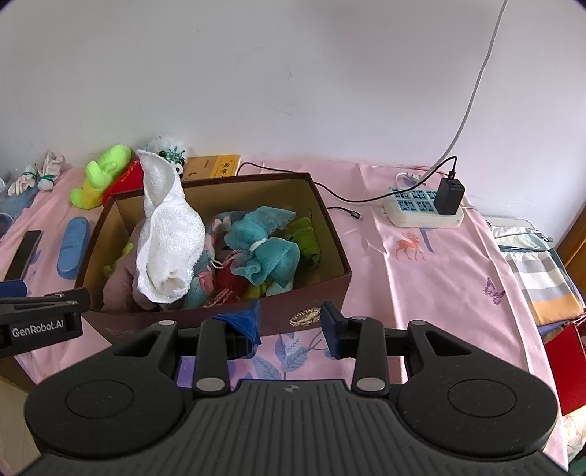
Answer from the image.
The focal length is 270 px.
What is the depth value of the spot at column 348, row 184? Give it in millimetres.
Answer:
576mm
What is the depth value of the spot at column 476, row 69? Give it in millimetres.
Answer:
443mm
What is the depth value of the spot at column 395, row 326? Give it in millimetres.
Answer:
334mm
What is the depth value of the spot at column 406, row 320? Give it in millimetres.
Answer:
348mm
